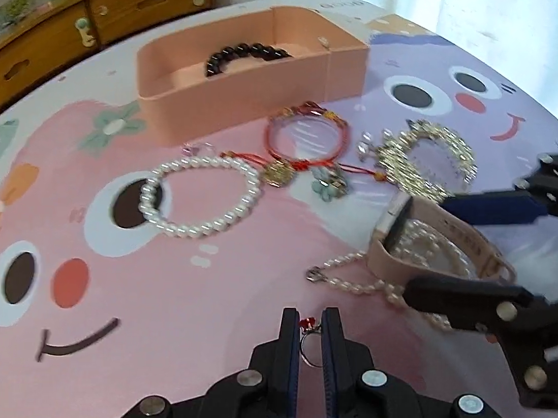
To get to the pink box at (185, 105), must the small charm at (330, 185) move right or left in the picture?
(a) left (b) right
(a) left
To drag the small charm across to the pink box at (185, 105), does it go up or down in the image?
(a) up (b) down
(a) up
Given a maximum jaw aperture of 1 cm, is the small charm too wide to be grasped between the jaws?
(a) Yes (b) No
(a) Yes
